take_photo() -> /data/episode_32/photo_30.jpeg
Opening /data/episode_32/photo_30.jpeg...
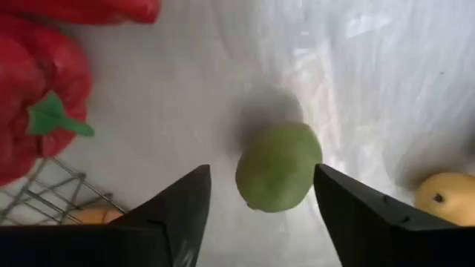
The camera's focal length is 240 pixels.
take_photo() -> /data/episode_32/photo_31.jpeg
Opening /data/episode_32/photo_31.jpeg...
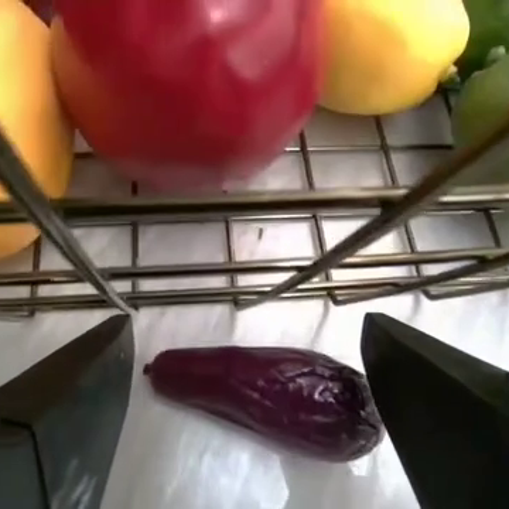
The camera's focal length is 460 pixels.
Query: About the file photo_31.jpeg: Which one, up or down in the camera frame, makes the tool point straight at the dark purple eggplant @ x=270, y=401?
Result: It has to go down to point at the dark purple eggplant @ x=270, y=401.
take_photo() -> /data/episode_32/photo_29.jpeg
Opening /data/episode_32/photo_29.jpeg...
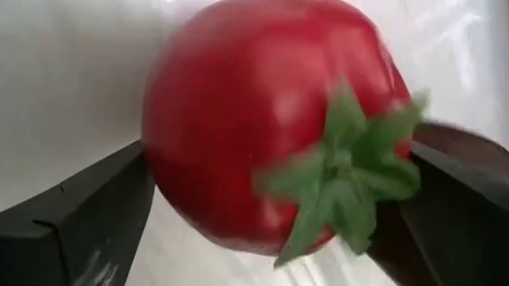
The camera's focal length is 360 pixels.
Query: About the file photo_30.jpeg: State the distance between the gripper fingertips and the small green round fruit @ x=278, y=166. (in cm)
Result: roughly 2.2 cm
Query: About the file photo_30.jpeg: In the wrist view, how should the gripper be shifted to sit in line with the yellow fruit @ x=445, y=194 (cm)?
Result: You'd go 14.2 cm to the right and 4.7 cm down.
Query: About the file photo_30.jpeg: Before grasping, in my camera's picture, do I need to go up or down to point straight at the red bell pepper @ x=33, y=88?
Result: Shift up.
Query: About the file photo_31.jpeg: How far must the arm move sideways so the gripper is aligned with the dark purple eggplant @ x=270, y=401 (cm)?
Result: For the dark purple eggplant @ x=270, y=401: 0.7 cm to the right.
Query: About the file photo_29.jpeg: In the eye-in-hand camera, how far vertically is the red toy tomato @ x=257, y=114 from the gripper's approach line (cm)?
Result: 2.7 cm up relative to the gripper axis.
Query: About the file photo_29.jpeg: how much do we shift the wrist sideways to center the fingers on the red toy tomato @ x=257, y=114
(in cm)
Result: Maybe 0.6 cm to the left.
